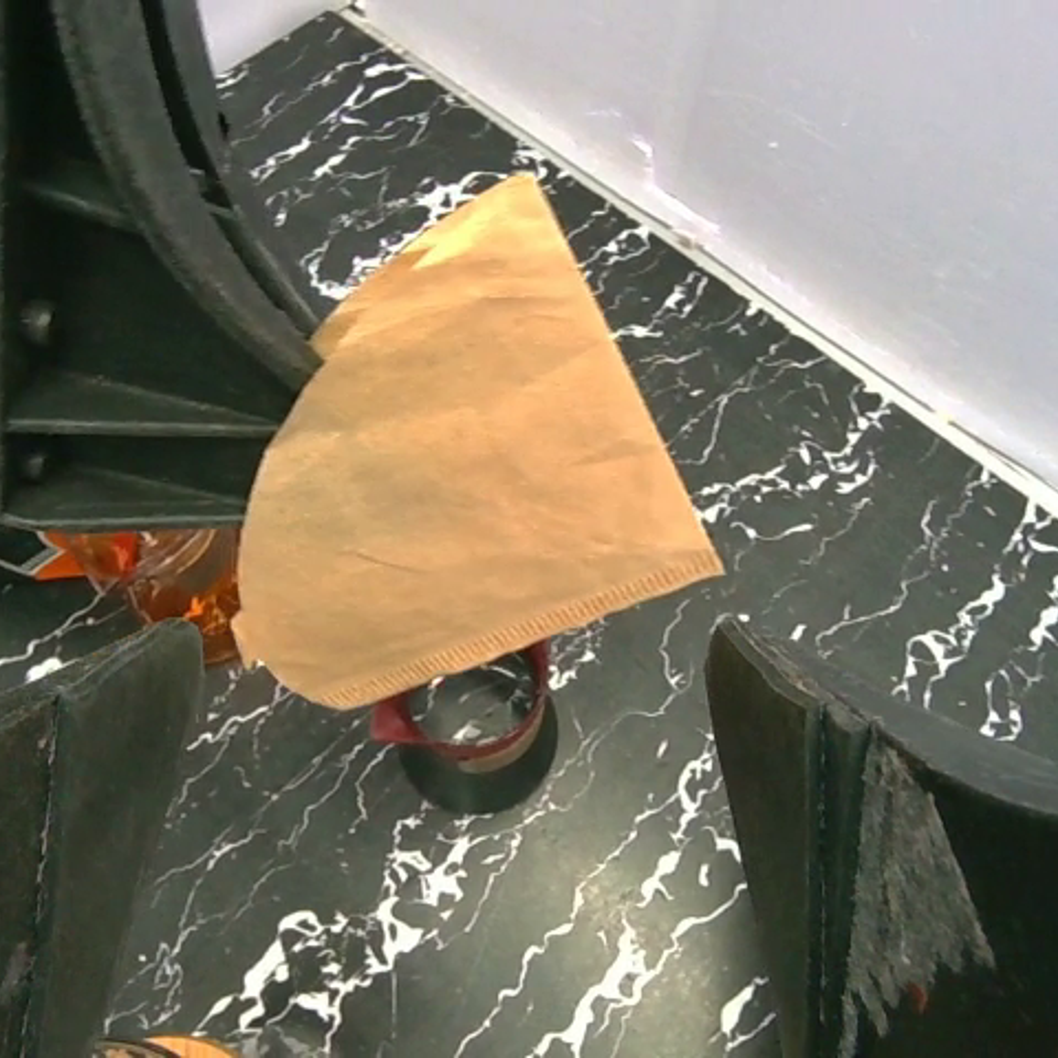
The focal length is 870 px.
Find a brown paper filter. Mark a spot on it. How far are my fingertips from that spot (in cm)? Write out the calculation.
Where the fingertips would meet: pixel (452, 635), depth ~ 14.9 cm
Brown paper filter: pixel (466, 497), depth ~ 17.3 cm
Ahead = object depth - fingertip depth = 17.3 - 14.9 = 2.4 cm
Right of the fingertips ~ 0.1 cm
Down from the fingertips ~ -2.5 cm
Straight-line distance = sqrt(ahead**2 + right**2 + down**2) = sqrt(2.4**2 + 0.1**2 + (-2.5)**2) = 3.5 cm
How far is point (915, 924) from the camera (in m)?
0.080
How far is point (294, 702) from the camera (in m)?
0.504
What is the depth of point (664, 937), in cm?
44.8
